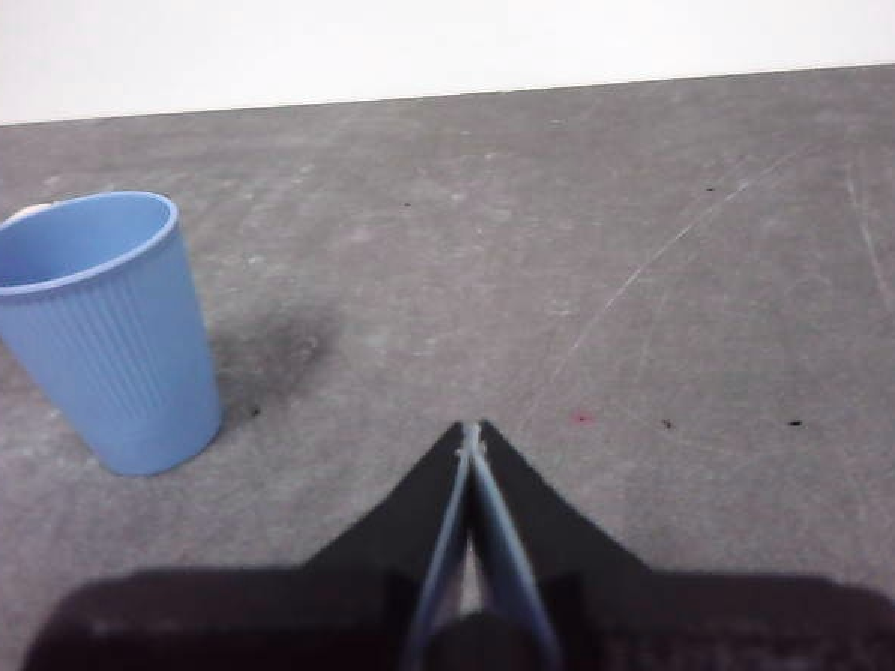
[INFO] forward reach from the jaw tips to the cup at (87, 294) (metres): 0.112
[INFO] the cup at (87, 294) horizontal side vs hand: left
